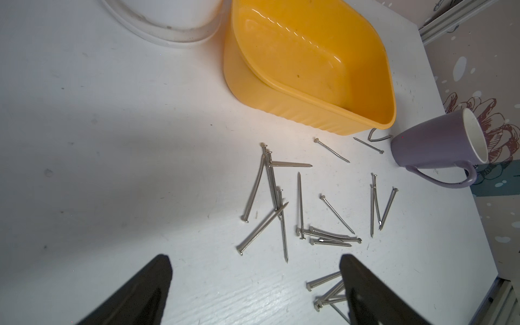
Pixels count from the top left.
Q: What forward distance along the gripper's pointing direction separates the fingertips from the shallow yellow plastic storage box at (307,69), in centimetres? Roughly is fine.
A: 25 cm ahead.
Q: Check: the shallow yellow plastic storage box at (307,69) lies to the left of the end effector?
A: No
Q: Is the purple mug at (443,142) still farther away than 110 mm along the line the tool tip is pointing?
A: Yes
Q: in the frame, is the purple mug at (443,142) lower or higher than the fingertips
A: The purple mug at (443,142) is higher in the frame.
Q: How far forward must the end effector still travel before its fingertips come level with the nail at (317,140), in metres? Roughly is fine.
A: 0.18 m in the pointing direction.
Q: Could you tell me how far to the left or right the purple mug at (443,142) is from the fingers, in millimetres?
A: Around 287 mm right.
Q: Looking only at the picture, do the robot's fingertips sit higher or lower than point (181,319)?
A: In the picture, the robot's fingertips appear higher than point (181,319).
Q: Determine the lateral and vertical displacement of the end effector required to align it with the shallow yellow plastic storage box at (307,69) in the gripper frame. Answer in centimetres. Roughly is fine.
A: Move the gripper 8 cm right and 8 cm up.
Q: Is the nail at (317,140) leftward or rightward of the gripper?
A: That's right.
